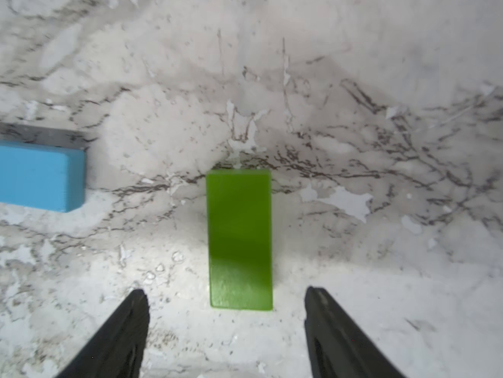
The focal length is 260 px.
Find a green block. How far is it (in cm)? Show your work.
Location: (237, 189)
Opposite edges: (238, 169), (240, 308)
Apparent size = sqrt((240 - 238)**2 + (308 - 169)**2) = 139 px
True size ~ 6.1 cm
Distance = focal length * true size / apparent size = 260 * 6.1 / 139 = 11.4 cm
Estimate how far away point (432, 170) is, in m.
0.117
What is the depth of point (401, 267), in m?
0.123
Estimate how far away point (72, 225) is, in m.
0.143
